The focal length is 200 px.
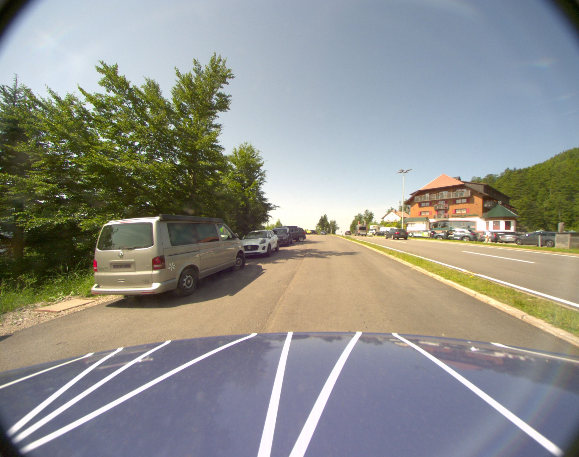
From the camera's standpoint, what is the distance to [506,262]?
8731 mm

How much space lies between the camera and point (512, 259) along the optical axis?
9.31 meters

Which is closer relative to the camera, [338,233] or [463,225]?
[338,233]

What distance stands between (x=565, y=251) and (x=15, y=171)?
25.5m

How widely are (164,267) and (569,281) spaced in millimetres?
10402

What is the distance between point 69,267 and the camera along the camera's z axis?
9814mm

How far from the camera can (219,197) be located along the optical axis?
12.4 metres

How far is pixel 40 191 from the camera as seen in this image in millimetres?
7306

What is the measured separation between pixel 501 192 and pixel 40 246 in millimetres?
94858

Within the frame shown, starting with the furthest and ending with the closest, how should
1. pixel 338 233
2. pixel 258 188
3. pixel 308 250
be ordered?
pixel 338 233 → pixel 258 188 → pixel 308 250

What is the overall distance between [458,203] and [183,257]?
74576 millimetres

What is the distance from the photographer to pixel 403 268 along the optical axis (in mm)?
7801

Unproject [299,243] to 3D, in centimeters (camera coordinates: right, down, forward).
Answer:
(96, 131, 2110)

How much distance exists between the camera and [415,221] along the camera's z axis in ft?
220

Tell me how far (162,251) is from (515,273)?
33.8 ft

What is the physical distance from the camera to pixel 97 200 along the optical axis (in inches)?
382

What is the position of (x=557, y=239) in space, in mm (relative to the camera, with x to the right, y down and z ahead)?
(14556, 504, 11071)

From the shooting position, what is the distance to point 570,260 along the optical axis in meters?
8.98

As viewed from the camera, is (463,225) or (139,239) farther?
(463,225)

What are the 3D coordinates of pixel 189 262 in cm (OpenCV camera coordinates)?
(-254, 79, 511)

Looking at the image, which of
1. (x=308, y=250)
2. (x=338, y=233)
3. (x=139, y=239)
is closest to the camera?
(x=139, y=239)

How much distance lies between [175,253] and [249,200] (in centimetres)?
1234

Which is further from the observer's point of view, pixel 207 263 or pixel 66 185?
pixel 66 185
